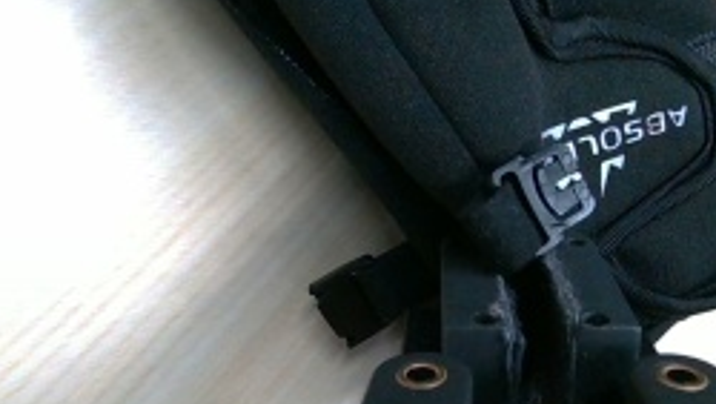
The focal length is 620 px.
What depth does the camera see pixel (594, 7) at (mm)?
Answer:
114
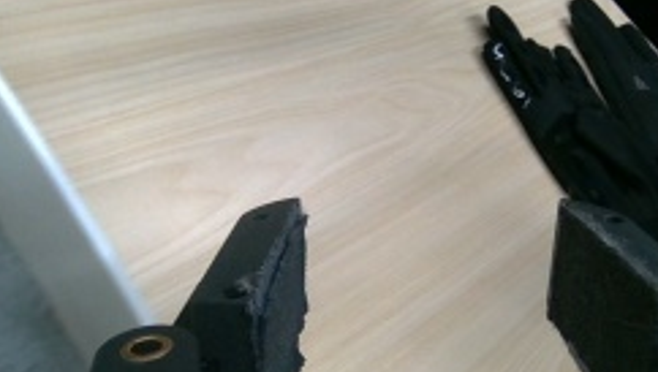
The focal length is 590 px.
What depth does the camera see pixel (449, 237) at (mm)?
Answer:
314
